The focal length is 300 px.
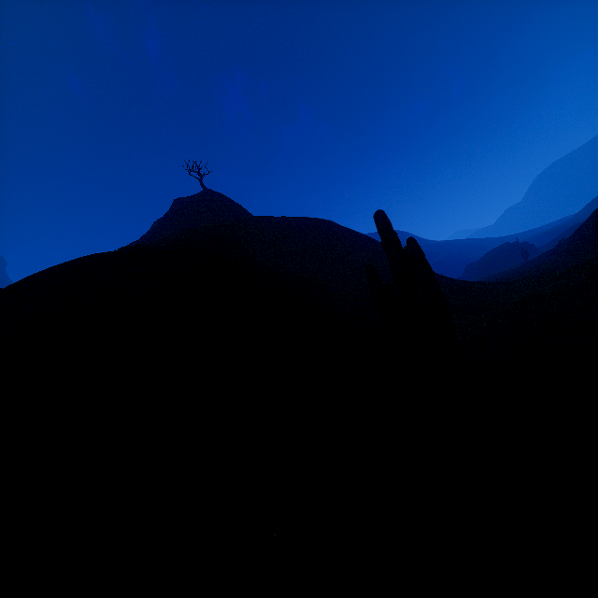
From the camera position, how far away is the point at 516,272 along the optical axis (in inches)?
1387

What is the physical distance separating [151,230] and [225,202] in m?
8.24

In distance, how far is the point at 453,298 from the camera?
18.9m

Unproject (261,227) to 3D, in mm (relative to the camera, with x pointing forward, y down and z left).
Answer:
(22391, -5353, 2834)

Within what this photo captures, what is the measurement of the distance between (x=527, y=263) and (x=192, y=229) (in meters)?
42.0

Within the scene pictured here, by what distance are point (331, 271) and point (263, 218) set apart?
7.07 meters

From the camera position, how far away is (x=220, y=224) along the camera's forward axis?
806 inches

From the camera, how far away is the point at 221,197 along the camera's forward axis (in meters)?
32.2

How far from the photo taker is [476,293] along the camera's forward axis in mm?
18641

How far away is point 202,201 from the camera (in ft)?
101

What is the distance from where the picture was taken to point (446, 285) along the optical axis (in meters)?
21.7

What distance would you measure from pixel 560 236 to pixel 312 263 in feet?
242

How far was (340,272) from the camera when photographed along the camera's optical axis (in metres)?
23.1

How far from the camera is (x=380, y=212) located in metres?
7.15

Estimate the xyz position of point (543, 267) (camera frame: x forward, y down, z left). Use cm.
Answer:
(2619, -274, -2140)

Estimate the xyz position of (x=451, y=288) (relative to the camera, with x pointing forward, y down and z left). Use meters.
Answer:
(19.61, -0.70, -10.02)
